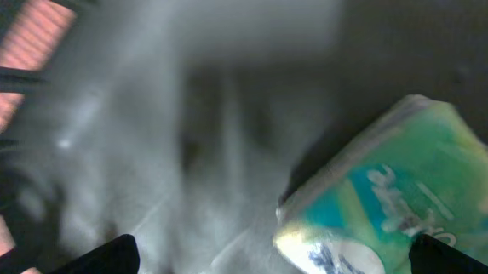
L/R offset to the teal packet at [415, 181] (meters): 0.047 to the right
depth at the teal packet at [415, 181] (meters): 0.088
